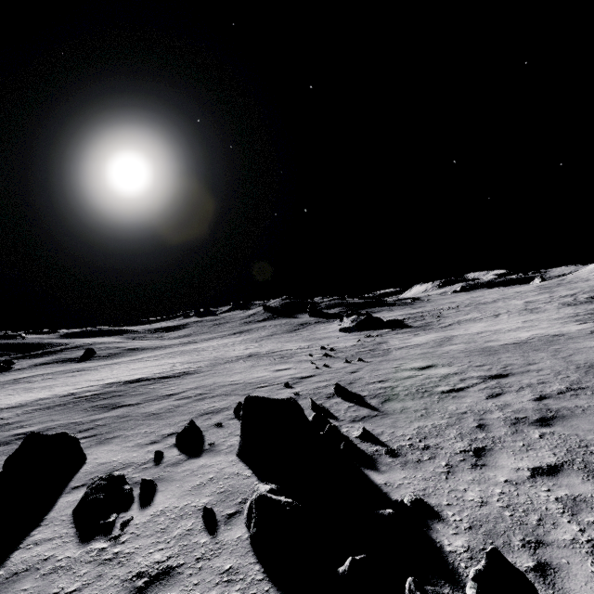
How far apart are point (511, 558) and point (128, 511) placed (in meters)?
5.88

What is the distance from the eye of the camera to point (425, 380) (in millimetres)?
11344

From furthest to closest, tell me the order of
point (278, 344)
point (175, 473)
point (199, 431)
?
1. point (278, 344)
2. point (199, 431)
3. point (175, 473)

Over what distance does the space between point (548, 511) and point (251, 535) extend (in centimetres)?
414

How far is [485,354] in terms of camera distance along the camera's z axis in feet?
47.1

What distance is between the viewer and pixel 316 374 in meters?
15.1

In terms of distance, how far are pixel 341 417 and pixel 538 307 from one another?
32.0 metres

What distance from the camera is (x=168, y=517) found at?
5020 mm

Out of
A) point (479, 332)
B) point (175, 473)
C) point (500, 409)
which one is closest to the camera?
point (175, 473)

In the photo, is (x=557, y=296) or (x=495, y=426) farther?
(x=557, y=296)

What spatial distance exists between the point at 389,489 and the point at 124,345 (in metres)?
62.8

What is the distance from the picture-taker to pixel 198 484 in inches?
235

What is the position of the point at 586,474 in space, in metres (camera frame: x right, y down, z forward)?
(4.65, 2.86, 4.78)

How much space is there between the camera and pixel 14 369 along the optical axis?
40844 mm

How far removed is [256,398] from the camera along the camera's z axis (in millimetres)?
7293

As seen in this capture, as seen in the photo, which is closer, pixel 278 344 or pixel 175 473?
pixel 175 473

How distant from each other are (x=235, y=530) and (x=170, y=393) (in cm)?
1188

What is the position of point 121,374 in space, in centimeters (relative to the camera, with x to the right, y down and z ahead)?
(-1438, 634, 2428)

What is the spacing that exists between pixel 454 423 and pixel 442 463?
2.05 meters

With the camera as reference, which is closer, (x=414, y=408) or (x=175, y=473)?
(x=175, y=473)

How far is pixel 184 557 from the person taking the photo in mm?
4066

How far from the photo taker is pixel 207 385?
1581cm

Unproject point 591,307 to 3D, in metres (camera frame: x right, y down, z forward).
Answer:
(24.39, 0.88, 24.58)
